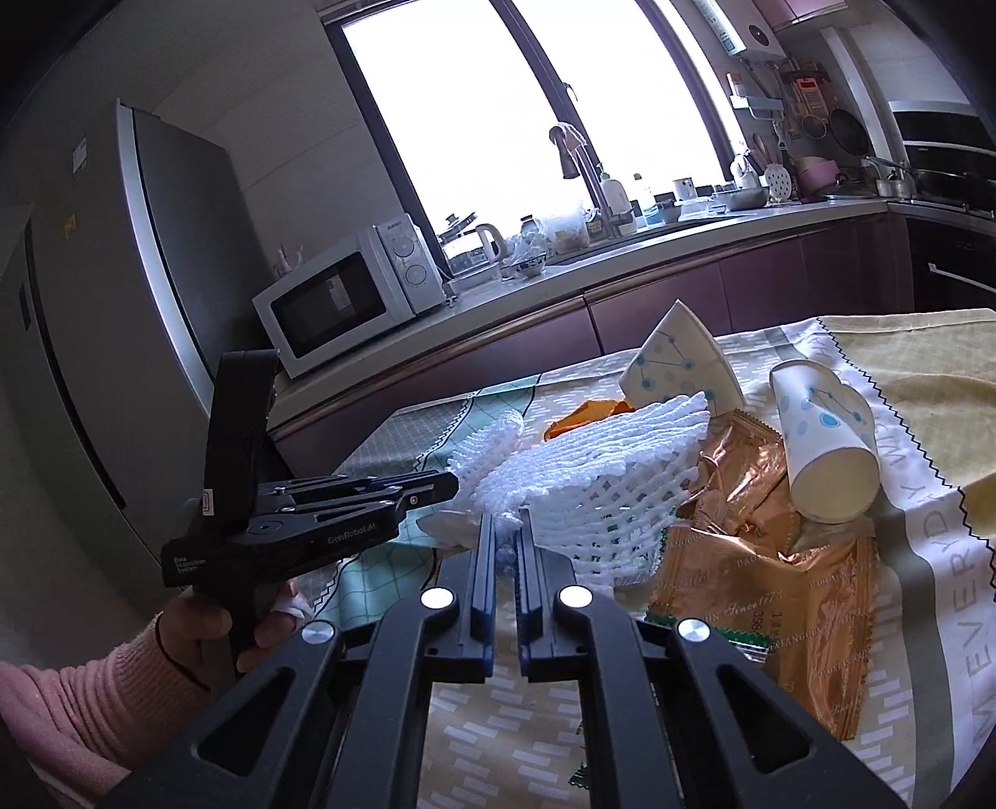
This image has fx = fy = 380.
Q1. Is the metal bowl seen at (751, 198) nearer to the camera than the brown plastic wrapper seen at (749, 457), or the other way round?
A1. brown plastic wrapper

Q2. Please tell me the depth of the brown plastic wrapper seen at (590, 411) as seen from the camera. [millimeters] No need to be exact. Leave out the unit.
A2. 320

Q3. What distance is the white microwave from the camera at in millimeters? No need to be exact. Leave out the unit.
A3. 799

